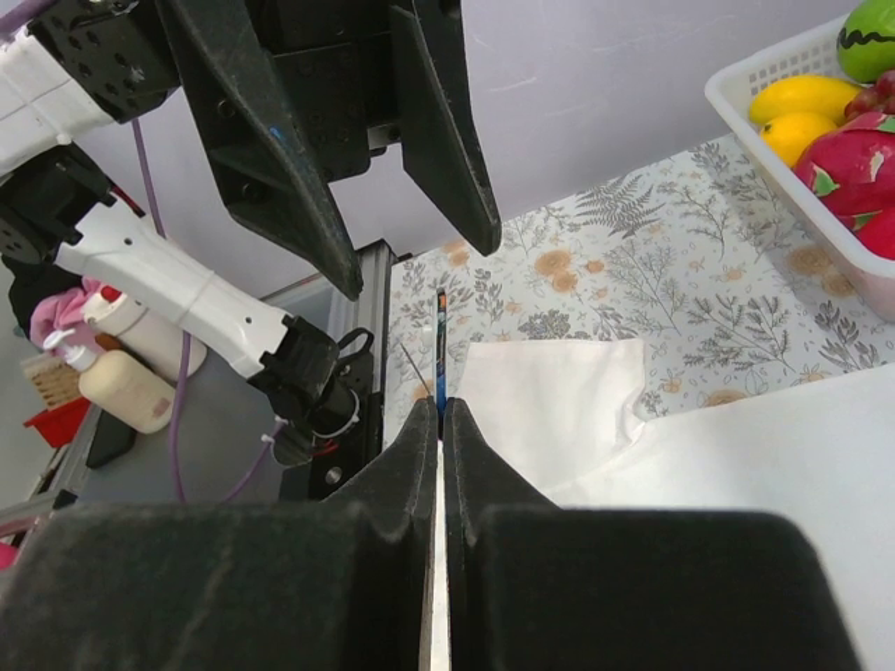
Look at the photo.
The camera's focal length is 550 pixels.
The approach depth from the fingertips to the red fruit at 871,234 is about 0.254 m.
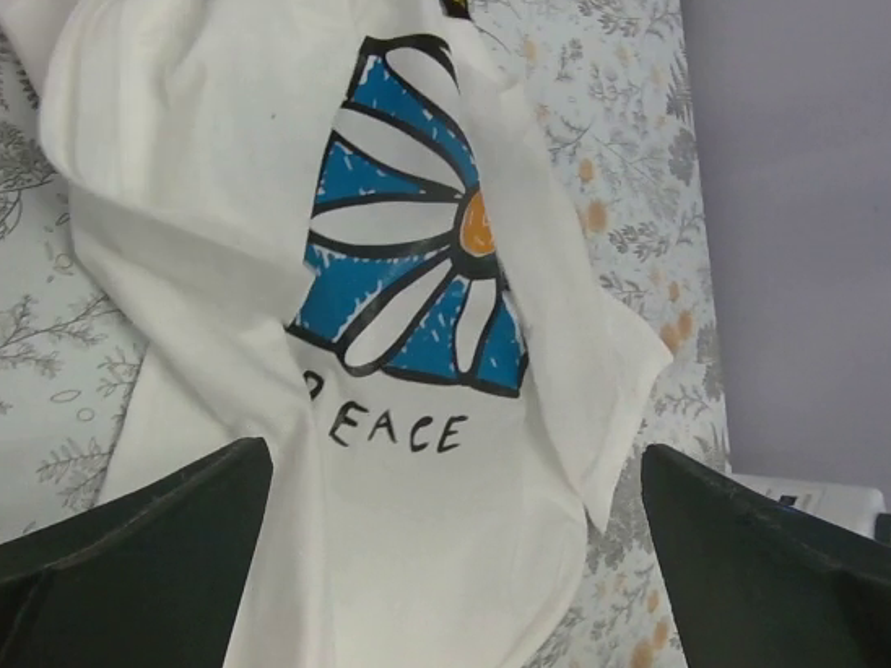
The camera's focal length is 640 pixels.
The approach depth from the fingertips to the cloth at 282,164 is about 0.225 m.
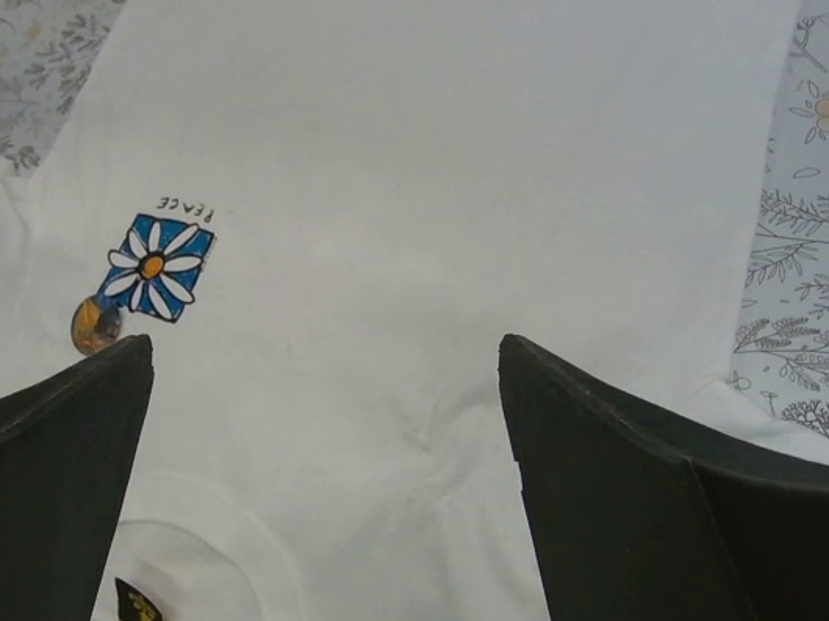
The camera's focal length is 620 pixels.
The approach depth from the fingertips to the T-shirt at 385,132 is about 0.245 m.
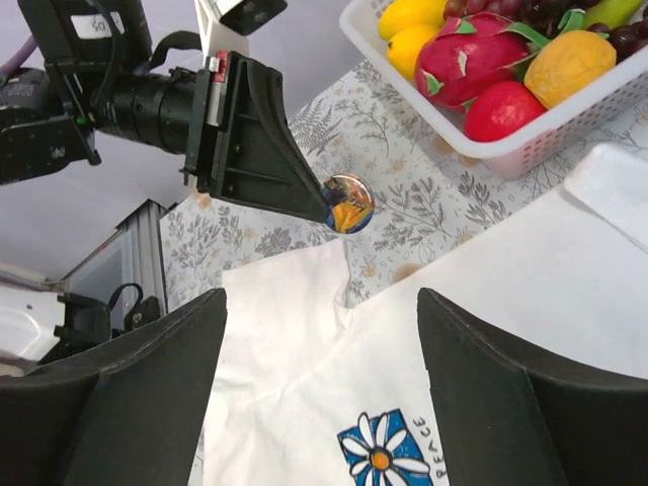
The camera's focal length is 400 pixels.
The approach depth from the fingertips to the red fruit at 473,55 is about 0.299 m.
